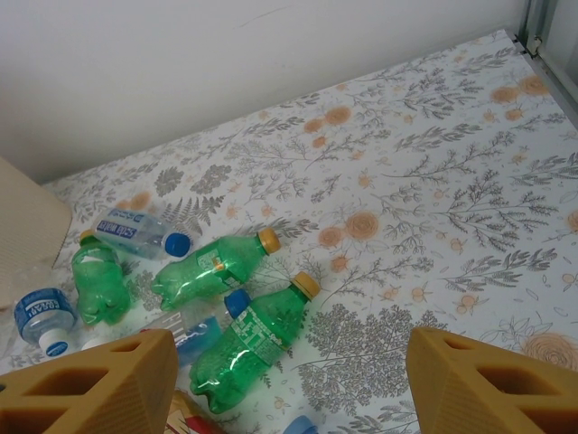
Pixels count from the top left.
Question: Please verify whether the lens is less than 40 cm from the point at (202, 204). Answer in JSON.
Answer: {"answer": false}

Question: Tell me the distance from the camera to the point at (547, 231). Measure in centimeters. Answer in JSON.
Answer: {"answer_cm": 35.4}

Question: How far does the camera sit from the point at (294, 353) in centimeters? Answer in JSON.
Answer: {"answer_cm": 38.0}

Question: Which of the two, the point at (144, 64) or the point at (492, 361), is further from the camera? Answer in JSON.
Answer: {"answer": "point at (144, 64)"}

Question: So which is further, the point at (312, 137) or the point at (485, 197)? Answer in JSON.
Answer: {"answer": "point at (312, 137)"}

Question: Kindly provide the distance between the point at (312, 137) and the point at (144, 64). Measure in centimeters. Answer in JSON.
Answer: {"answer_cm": 31.7}

